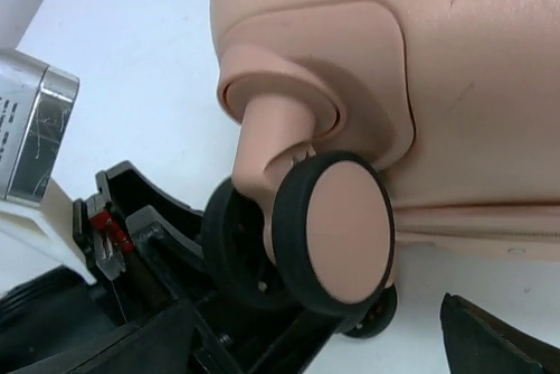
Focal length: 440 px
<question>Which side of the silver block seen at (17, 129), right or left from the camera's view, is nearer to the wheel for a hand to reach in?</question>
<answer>Right</answer>
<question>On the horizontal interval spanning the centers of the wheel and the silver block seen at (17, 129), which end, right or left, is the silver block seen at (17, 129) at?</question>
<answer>Left</answer>
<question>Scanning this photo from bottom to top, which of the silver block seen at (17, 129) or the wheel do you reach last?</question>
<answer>The silver block</answer>
